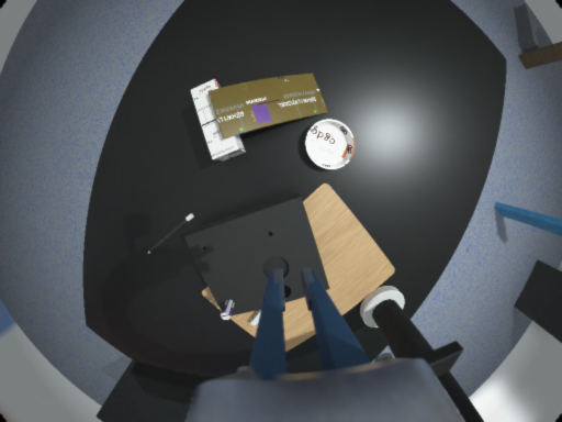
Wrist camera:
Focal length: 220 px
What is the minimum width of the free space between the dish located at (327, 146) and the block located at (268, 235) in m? Roughly 0.049 meters.
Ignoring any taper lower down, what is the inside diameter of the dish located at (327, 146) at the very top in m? Roughly 0.068 meters.
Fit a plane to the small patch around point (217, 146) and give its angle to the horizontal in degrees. Roughly 0°.
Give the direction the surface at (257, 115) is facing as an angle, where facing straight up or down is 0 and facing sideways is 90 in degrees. Roughly 22°.
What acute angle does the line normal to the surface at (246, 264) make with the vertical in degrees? Roughly 0°.
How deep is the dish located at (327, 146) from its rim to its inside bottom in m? Roughly 0.012 meters.
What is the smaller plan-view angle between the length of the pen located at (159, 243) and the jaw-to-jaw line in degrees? Roughly 35°.
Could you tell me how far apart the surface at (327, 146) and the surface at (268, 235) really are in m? Roughly 0.155 meters.
